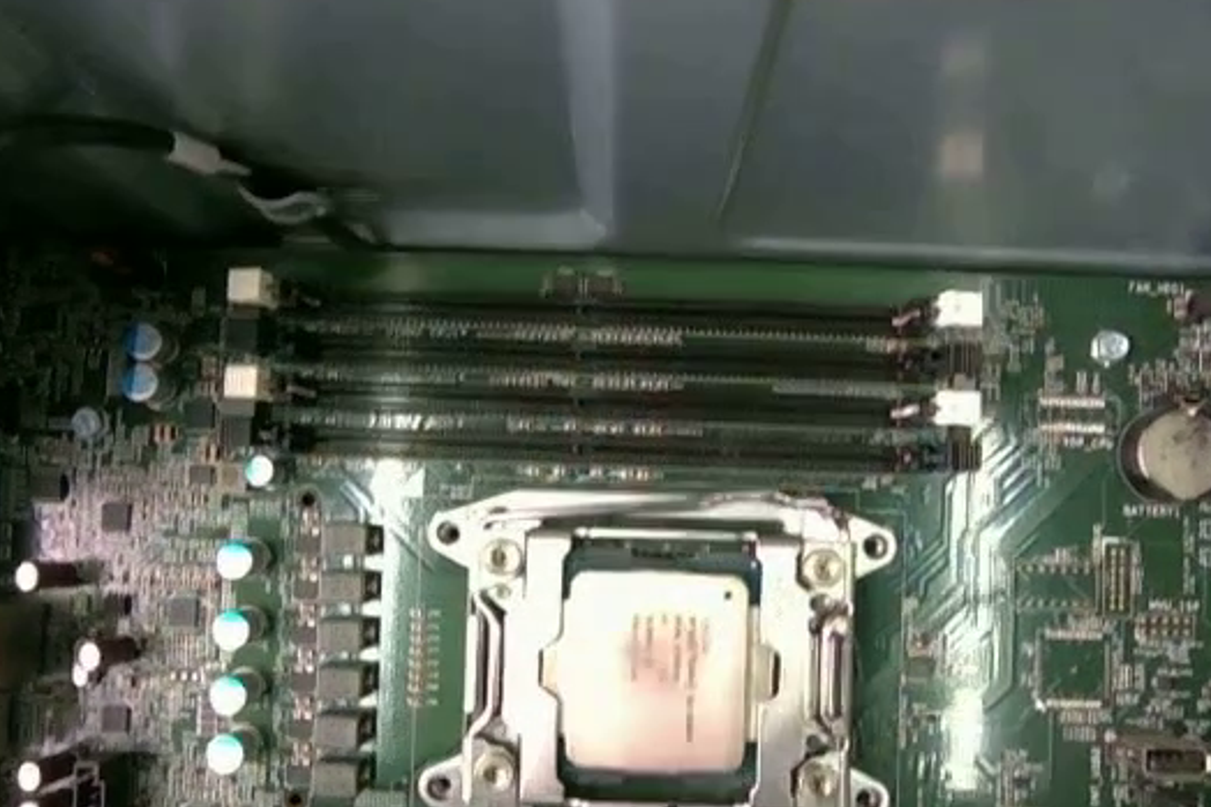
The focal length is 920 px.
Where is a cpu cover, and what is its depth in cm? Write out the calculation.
Position in the image: (826, 664)
Edges: (465, 658), (851, 664)
Apparent span = √((851 - 465)² + (664 - 658)²) = 386 px
Actual span ≈ 8.3 cm
Depth = focal length · actual span / apparent span = 920 · 8.3 / 386 = 19.8 cm
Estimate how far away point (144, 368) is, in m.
0.195
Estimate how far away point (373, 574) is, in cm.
20.2
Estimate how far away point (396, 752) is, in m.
0.201
